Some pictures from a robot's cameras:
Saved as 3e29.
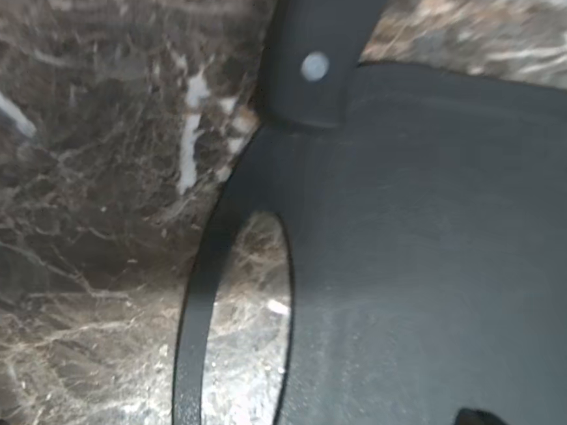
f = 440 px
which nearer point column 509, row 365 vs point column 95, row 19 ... Point column 95, row 19.
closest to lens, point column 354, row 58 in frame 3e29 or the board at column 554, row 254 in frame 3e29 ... Point column 354, row 58 in frame 3e29.
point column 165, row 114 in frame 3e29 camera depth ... 148 millimeters.
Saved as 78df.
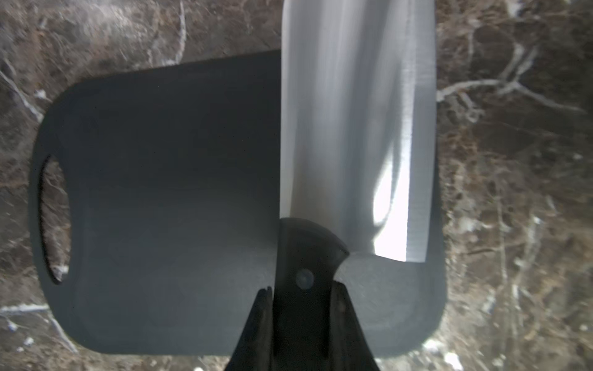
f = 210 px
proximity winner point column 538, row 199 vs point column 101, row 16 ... Point column 538, row 199.
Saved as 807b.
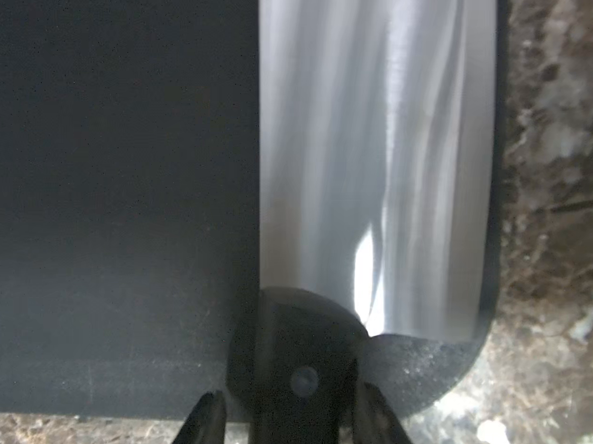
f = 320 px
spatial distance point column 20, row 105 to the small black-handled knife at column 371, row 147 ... 117 millimeters.
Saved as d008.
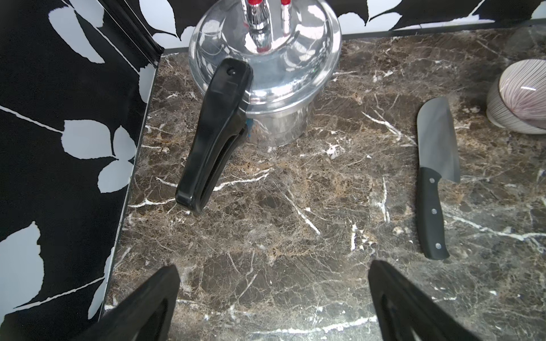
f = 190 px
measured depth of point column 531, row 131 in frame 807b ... 101 millimeters.
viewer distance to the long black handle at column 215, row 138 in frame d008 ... 204 millimeters.
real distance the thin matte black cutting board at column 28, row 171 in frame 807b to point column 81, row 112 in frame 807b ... 27 millimeters.
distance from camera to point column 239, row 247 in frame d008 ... 333 millimeters.
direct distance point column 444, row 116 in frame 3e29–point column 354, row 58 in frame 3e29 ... 41 millimeters.
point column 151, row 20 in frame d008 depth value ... 430 millimeters.
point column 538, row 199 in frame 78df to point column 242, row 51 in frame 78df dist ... 233 millimeters.
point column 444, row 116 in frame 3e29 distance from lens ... 169 millimeters.
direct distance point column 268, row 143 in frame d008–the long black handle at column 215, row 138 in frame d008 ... 163 millimeters.
